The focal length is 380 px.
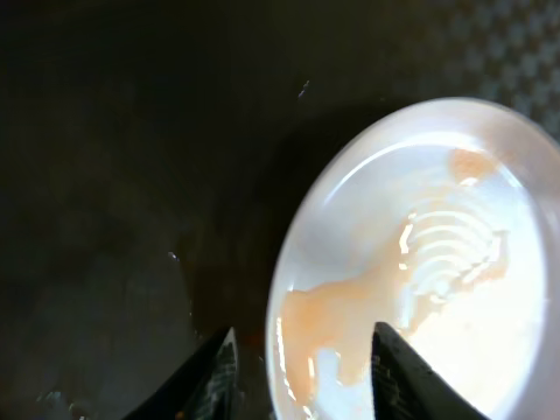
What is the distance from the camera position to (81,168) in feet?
0.438

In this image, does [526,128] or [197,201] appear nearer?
[197,201]

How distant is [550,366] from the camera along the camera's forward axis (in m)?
0.195

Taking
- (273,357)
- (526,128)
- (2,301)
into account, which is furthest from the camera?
(526,128)

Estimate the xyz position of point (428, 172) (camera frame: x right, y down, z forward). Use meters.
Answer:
(0.071, -0.018, 0.176)

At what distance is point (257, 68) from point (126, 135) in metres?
0.056

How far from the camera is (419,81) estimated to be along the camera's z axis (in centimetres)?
17.7

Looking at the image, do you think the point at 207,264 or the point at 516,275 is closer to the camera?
the point at 207,264

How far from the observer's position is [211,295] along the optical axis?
0.145 metres

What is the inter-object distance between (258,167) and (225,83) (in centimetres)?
3.5

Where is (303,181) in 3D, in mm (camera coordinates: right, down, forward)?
(10, -12, 158)

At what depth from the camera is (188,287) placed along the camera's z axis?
14.3cm

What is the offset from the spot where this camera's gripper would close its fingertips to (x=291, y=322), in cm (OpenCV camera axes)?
(-0.1, 1.2, 5.8)

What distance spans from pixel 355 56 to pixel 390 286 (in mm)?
104

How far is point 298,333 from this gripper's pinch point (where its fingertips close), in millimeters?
61

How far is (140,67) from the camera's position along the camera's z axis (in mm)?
140

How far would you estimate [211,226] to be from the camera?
146 millimetres

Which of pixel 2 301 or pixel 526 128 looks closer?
pixel 2 301

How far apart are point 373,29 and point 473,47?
59 mm

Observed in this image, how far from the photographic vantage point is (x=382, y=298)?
0.166 meters

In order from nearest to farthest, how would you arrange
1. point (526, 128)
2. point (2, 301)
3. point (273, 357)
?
1. point (2, 301)
2. point (273, 357)
3. point (526, 128)

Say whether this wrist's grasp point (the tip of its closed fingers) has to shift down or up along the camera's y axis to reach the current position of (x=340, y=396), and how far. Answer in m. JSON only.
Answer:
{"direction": "down", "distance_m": 0.045}

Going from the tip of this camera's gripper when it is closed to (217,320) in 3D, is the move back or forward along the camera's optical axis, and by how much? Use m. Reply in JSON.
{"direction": "forward", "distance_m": 0.051}

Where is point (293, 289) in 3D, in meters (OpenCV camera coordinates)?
(0.006, 0.032, 0.154)

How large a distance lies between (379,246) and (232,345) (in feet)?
0.316

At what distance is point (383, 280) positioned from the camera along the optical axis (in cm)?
16.6

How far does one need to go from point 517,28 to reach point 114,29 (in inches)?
7.92
